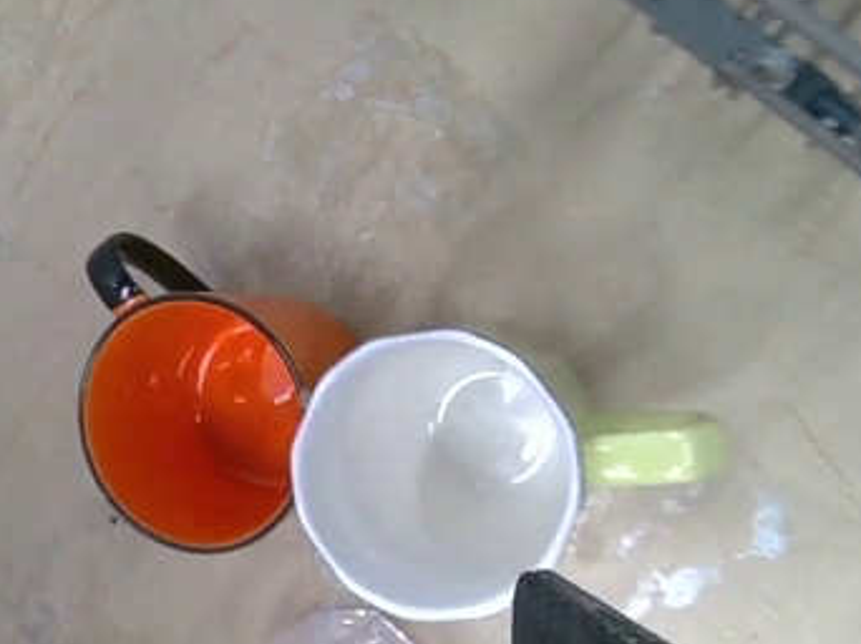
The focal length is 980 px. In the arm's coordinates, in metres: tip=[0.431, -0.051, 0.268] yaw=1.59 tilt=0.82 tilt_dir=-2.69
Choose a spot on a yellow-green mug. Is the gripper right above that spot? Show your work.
Yellow-green mug: pixel (439, 469)
Spot straight below the gripper: (489, 451)
Offset right in the picture: about -0.014 m
Offset up in the picture: about -0.006 m
Picture right, in the arm's axes = (cos(yaw), sin(yaw)) = (cos(1.59), sin(1.59)) = (-0.019, 1.000)
Picture up, in the arm's axes = (-sin(yaw), cos(yaw)) = (-1.000, -0.019)
Move = offset right * picture right + offset up * picture up = -0.014 * (-0.019, 1.000) + (-0.006) * (-1.000, -0.019) = (0.006, -0.014) m
New position = tip + move = (0.431, -0.051) + (0.006, -0.014) = (0.437, -0.065) m
Distance to move = sqrt(0.006^2 + (-0.014)^2) = 0.015 m
Lined up (within 0.02 m)? 0.015 < 0.02, so yes
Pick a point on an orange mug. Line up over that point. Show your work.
Orange mug: pixel (187, 423)
Spot straight below the gripper: (489, 451)
Offset right in the picture: about -0.121 m
Offset up in the picture: about 0.001 m
Picture right, in the arm's axes = (cos(yaw), sin(yaw)) = (cos(1.59), sin(1.59)) = (-0.019, 1.000)
Picture up, in the arm's axes = (-sin(yaw), cos(yaw)) = (-1.000, -0.019)
Move = offset right * picture right + offset up * picture up = -0.121 * (-0.019, 1.000) + 0.001 * (-1.000, -0.019) = (0.001, -0.121) m
New position = tip + move = (0.431, -0.051) + (0.001, -0.121) = (0.432, -0.172) m
Distance to move = sqrt(0.001^2 + (-0.121)^2) = 0.121 m
Lined up before the move (within 0.02 m)? 0.121 >= 0.02, so no
